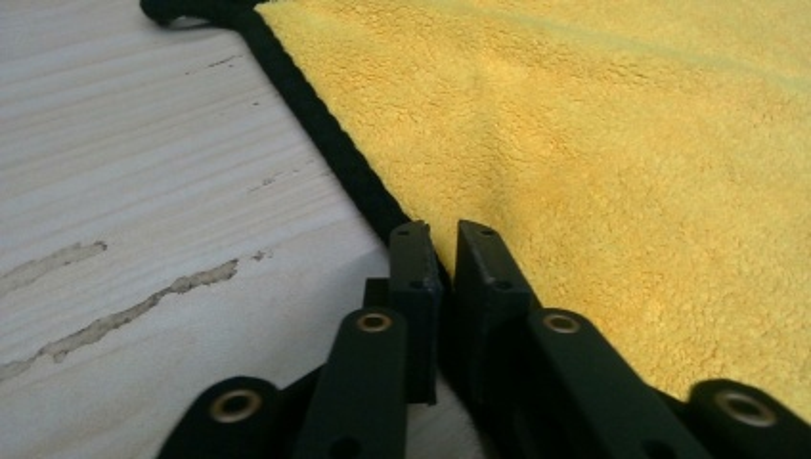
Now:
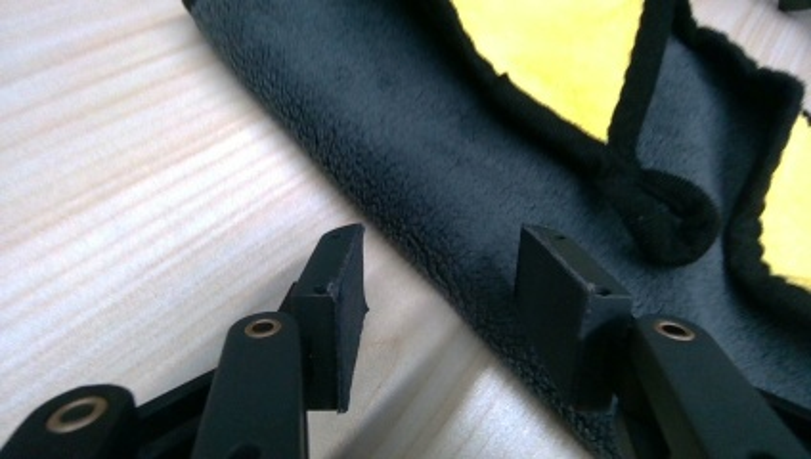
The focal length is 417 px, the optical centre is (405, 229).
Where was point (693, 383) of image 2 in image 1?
on the gripper
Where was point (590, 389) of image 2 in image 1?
on the gripper
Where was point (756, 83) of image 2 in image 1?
out of view
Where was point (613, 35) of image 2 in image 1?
out of view
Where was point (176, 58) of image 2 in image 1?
out of view
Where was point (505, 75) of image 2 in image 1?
out of view
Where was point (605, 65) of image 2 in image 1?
out of view
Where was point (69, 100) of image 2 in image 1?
out of view
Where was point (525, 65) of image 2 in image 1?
out of view
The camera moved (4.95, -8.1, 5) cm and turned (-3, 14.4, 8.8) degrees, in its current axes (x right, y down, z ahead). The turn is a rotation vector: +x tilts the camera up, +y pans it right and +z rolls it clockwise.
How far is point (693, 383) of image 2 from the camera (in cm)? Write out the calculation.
In image 1: it moves with the camera, so can't triangulate
Depth: about 5.6 cm
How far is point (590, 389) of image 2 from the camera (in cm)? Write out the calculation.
In image 1: it moves with the camera, so can't triangulate
Depth: about 7.4 cm
